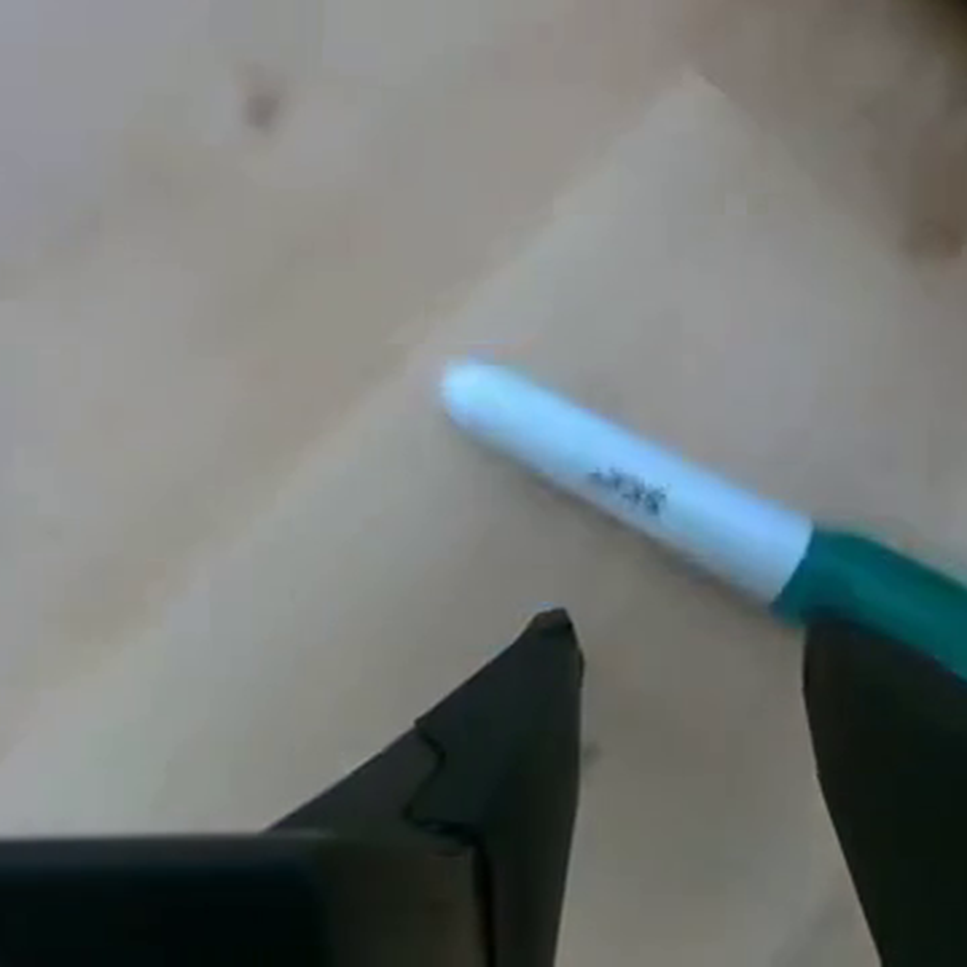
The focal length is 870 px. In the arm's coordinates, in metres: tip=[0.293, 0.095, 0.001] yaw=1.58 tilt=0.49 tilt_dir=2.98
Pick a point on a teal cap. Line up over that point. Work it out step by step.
Teal cap: at (914, 608)
Where the gripper would land: (669, 641)
Offset right in the image ≈ 0.031 m
Offset up in the image ≈ 0.004 m
Image right, in the arm's axes = (cos(yaw), sin(yaw)) = (cos(1.58), sin(1.58)) = (-0.009, 1.000)
Image up, in the arm's axes = (-sin(yaw), cos(yaw)) = (-1.000, -0.009)
Move = offset right × image right + offset up × image up = 0.031 × (-0.009, 1.000) + 0.004 × (-1.000, -0.009) = (-0.004, 0.031) m
Target = tip + move = (0.293, 0.095) + (-0.004, 0.031) = (0.289, 0.126) m
Distance to move = √((-0.004)² + 0.031²) = 0.031 m
Lined up before the move (within 0.02 m)? 0.031 ≥ 0.02, so no
